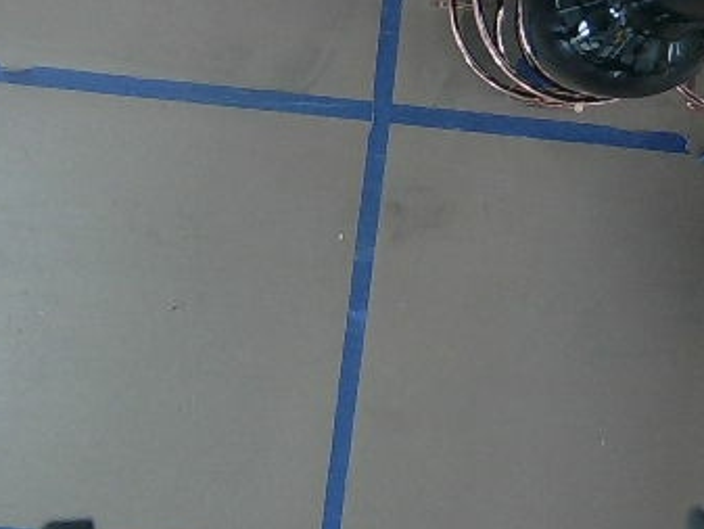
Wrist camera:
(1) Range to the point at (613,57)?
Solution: 30.5 centimeters
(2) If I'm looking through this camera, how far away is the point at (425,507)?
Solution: 51.8 centimeters
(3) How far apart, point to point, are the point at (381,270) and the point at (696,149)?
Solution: 16.9 centimeters
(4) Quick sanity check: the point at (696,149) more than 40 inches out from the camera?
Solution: no
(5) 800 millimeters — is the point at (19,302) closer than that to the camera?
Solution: yes
